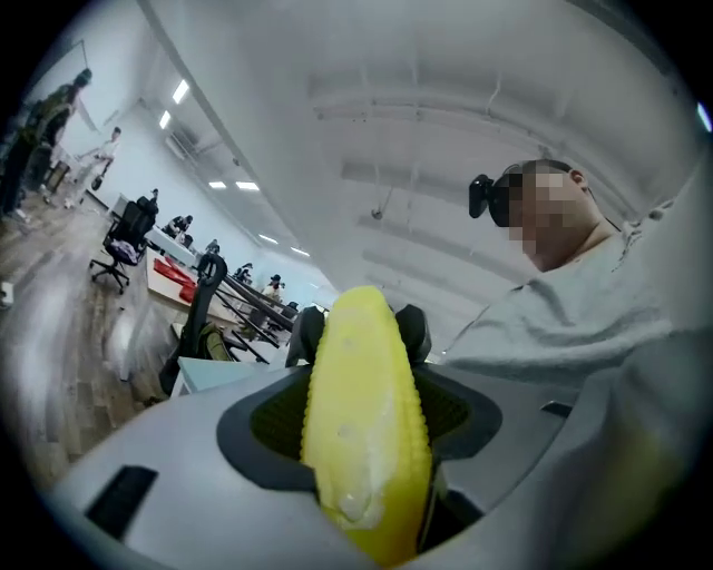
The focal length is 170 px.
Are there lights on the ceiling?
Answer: Yes, there are.
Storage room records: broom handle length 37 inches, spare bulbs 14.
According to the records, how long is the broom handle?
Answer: The broom handle is 37 inches long.
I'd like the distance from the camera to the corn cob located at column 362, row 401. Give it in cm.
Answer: The camera is 7 cm from the corn cob located at column 362, row 401.
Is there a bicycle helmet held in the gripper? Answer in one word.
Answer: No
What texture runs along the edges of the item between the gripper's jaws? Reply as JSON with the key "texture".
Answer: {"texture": "bumpy"}
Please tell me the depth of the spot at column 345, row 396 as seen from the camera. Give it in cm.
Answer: Looks like 7 cm.
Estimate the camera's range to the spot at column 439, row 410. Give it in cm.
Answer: Estimated at 6 cm.
